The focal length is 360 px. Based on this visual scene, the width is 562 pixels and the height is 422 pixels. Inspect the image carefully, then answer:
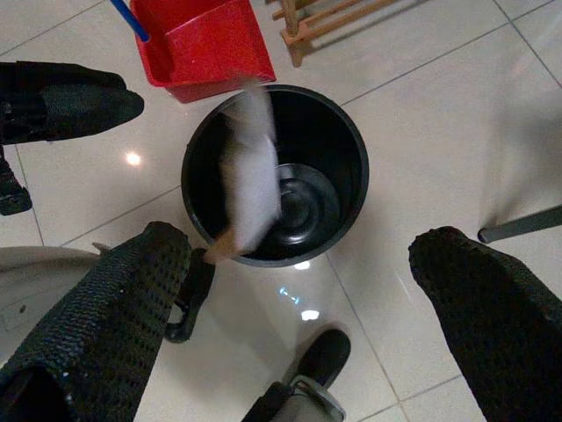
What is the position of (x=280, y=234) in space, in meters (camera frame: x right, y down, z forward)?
(-0.001, 0.051, 0.654)

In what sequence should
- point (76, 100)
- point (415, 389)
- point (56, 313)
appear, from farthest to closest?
1. point (415, 389)
2. point (76, 100)
3. point (56, 313)

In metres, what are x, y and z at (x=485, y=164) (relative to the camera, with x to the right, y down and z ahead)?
(0.372, -0.076, 0.640)

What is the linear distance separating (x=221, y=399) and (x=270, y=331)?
0.14 m

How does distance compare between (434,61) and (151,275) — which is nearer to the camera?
(151,275)

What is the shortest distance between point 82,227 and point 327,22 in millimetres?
656

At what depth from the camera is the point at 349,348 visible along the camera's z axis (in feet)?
2.00

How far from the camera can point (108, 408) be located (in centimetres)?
6.1

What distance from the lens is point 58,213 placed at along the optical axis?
2.445 feet

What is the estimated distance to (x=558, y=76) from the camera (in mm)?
650

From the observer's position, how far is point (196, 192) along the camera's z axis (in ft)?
1.57

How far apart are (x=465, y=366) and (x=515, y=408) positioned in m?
0.01

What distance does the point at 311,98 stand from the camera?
46.3 centimetres

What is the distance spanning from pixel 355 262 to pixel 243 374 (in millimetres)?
280

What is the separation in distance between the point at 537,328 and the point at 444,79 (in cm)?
72.8

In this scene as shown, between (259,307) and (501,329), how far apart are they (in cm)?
60.5

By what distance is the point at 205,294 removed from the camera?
0.64 metres

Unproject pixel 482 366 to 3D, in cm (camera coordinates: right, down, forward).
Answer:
(4.2, 3.3, 7.4)

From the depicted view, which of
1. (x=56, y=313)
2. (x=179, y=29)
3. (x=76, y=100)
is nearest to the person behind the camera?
(x=56, y=313)

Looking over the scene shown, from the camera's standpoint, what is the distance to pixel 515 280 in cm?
6.7

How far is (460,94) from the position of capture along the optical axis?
67.1 centimetres

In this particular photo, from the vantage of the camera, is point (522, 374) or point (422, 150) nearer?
point (522, 374)

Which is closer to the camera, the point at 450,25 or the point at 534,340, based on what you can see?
the point at 534,340
